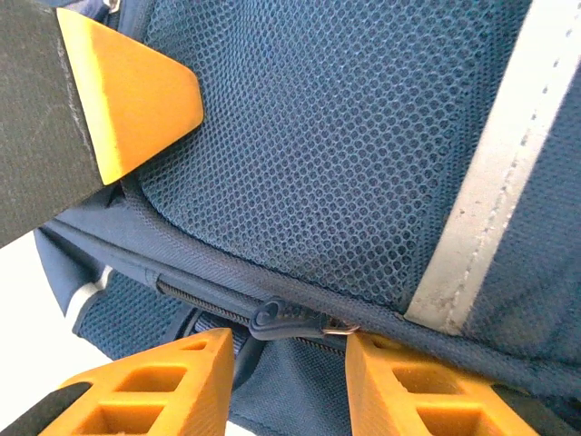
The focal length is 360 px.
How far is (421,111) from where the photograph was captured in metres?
0.071

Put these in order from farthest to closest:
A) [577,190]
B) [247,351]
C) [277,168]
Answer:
[247,351], [277,168], [577,190]

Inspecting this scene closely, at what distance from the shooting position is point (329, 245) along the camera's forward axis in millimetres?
79

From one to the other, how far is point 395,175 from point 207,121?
54 millimetres

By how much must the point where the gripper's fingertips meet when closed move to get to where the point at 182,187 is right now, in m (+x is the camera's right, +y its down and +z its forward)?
(-0.031, -0.042, 0.008)

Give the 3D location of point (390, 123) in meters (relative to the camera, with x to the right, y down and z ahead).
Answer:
(0.021, -0.019, 0.073)

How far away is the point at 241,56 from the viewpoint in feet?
0.299

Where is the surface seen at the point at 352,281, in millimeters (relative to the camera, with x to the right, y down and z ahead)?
(14, 14, 78)

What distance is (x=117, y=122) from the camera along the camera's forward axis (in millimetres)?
78

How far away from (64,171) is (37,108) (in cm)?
1.3

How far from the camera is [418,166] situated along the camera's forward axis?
0.070 m

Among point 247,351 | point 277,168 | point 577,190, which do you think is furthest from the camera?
point 247,351

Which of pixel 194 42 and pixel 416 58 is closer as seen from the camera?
pixel 416 58

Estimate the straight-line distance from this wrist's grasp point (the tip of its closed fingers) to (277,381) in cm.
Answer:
4.3

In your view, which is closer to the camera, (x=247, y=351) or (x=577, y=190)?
(x=577, y=190)

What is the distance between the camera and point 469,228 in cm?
6.7

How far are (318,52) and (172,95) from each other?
38mm

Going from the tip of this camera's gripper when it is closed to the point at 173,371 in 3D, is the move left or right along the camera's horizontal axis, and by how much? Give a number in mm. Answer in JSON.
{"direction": "left", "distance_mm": 24}

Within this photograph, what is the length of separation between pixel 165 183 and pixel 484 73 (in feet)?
0.278

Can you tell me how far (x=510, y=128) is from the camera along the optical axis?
63 mm

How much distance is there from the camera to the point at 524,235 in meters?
0.064

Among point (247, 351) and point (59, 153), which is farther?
point (247, 351)

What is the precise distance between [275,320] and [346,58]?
2.68 inches

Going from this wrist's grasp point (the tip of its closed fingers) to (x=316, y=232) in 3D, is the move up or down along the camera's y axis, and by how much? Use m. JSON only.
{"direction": "up", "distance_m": 0.030}

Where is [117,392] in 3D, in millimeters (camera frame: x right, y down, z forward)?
(-30, 31, 62)

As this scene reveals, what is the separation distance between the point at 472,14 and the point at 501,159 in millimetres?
28

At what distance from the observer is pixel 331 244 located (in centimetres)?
7.9
